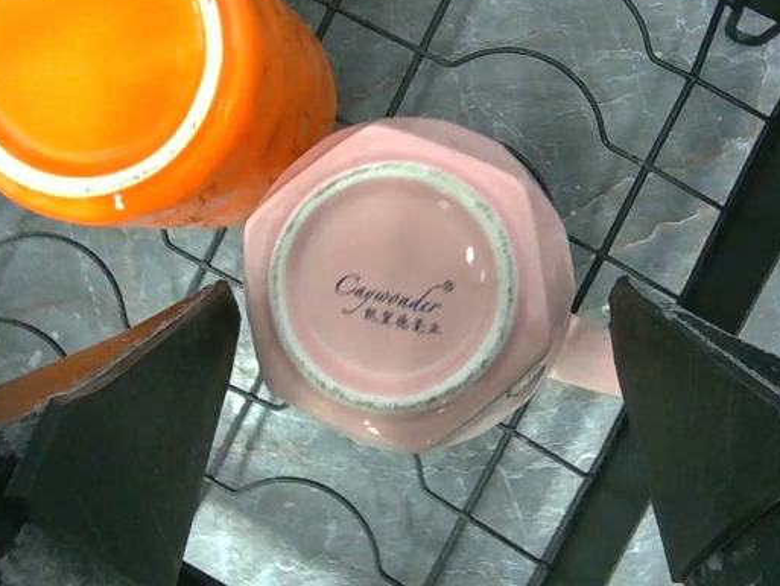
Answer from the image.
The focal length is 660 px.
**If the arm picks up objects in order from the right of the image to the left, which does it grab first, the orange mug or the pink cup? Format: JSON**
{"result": "the pink cup"}

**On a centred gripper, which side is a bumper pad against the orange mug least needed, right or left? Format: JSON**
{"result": "right"}

